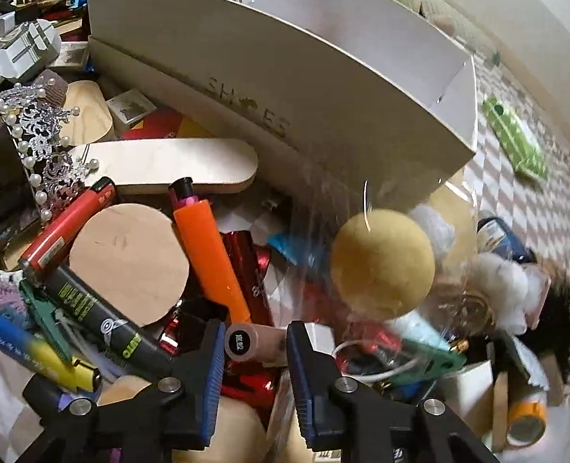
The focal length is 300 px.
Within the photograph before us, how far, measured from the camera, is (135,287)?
122 millimetres

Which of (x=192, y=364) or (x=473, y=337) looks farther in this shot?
(x=473, y=337)

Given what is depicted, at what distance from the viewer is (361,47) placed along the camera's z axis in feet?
0.982

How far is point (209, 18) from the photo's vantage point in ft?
0.408

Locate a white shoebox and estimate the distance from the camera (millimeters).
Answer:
(301, 82), 132 millimeters

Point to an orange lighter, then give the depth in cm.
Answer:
(206,254), 13.6 cm

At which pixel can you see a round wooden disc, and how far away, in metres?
(129, 259), 0.125 metres

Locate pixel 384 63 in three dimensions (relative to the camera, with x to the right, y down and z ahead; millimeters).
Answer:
(122, -201, 301)

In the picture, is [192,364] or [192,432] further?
[192,364]

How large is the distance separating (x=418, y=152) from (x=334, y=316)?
9.8cm

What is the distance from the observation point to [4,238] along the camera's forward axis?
117 millimetres

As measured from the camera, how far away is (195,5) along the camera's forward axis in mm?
120

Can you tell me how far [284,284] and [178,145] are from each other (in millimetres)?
104

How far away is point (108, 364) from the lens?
0.115 metres

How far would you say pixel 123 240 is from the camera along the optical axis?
12.7 cm

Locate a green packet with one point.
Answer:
(514, 139)

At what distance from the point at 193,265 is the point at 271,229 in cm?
6.6

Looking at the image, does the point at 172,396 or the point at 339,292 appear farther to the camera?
the point at 339,292

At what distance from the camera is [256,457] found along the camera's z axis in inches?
4.25

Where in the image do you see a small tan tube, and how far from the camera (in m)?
(258, 344), 0.114 m

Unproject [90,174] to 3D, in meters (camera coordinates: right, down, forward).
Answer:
(-0.111, -0.035, 0.143)

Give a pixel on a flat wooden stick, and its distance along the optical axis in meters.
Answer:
(167, 166), 0.155 meters

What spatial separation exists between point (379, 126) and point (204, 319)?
120 millimetres
